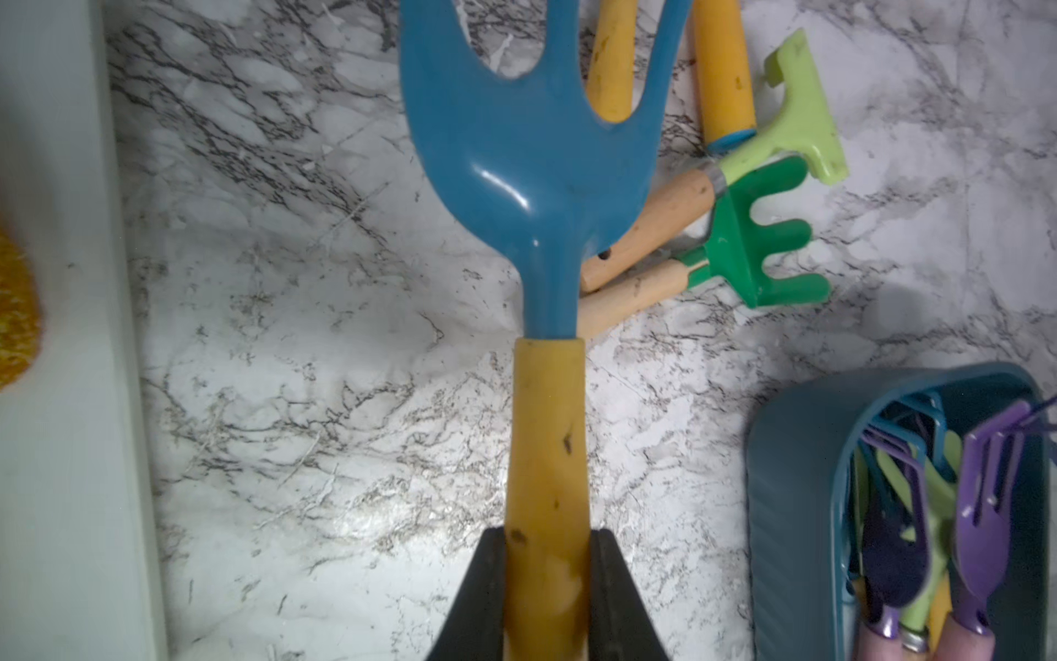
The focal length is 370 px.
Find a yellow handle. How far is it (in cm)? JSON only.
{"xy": [548, 515], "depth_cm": 7.4}
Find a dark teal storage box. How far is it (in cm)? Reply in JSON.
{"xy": [809, 425], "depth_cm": 18.4}
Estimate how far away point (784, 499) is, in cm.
19.2
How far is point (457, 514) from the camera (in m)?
0.18
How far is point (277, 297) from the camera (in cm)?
15.6
